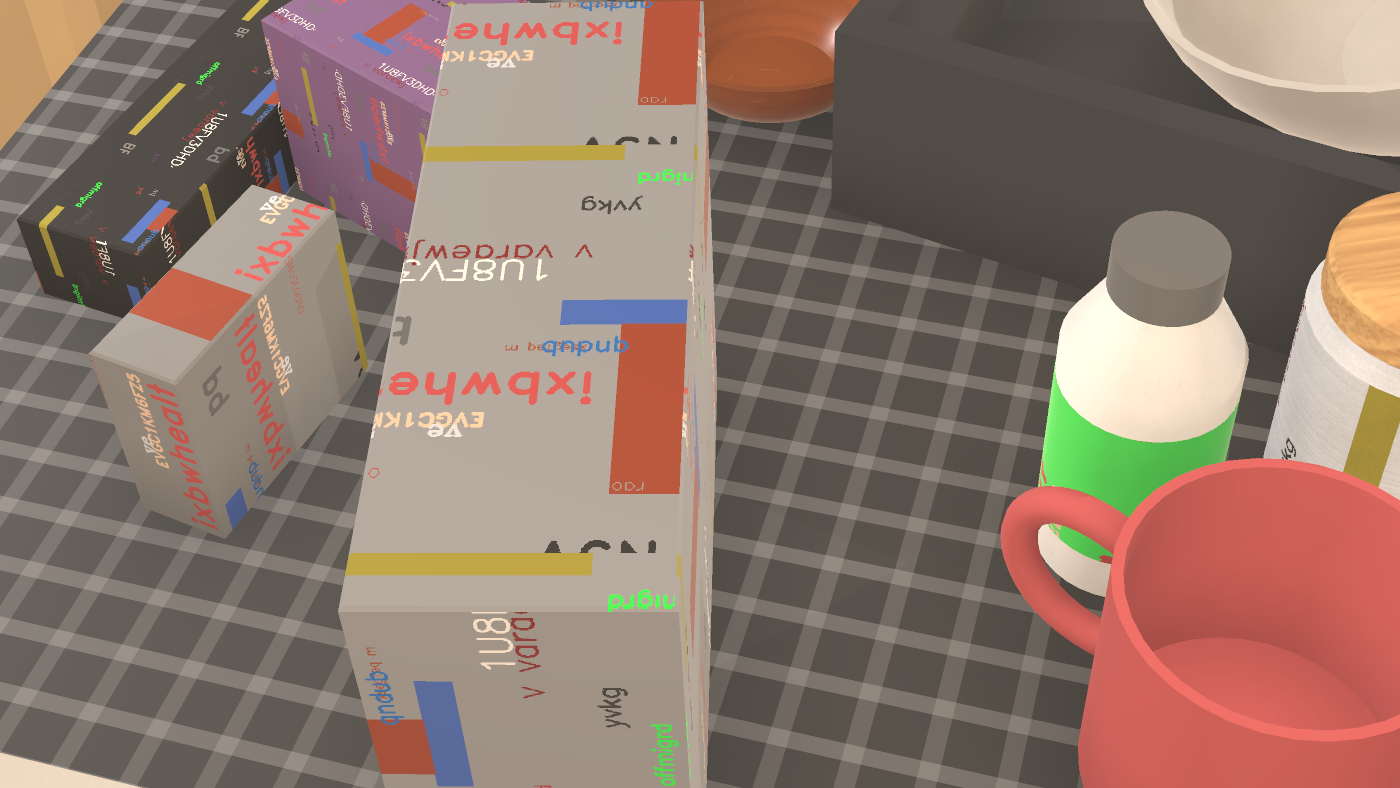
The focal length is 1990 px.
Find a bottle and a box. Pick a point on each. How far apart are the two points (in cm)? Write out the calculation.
Bottle: at (1141, 379), depth: about 51.4 cm
Box: at (547, 416), depth: about 42.6 cm
Offset across the image: about 14.7 cm
Depth offset = 51.4 - 42.6 = 8.8 cm
Total distance = sqrt(offset across the image^2 + depth offset^2) = sqrt(14.7^2 + 8.8^2) = 17.1 cm
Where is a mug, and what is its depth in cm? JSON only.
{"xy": [1235, 625], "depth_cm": 55.2}
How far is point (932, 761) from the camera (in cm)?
53.6
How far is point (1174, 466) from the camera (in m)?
0.531
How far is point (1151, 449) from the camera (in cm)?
52.5
